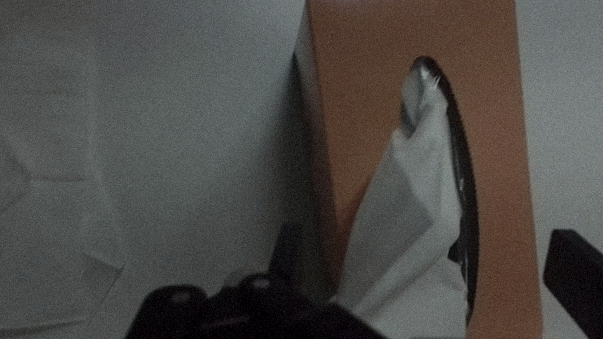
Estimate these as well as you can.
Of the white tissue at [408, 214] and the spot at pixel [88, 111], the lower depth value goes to the white tissue at [408, 214].
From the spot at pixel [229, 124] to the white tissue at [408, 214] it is 7.2 inches.
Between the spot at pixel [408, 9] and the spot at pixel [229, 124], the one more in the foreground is the spot at pixel [408, 9].
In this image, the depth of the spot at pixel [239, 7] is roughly 14.0 inches.
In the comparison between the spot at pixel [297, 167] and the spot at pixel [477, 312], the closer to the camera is the spot at pixel [477, 312].
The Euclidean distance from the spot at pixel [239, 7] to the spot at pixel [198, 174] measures 5.1 inches.
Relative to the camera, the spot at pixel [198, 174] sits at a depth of 14.0 inches.
